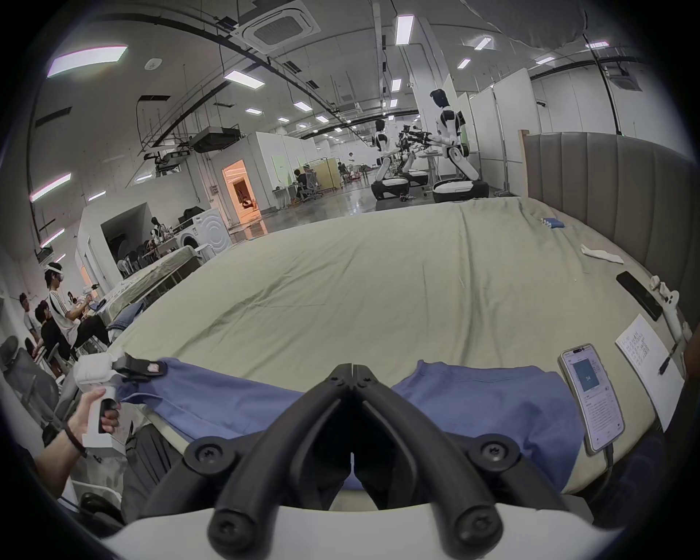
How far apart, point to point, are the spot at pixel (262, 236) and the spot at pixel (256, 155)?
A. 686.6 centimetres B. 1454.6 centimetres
A

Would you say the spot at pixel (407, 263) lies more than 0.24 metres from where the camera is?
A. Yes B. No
A

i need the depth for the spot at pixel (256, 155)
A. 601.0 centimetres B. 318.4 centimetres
A

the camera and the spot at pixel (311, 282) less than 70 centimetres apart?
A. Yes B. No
A

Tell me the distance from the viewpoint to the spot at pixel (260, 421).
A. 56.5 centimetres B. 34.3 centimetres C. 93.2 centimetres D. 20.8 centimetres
D

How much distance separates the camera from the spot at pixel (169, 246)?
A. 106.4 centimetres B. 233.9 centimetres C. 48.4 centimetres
B

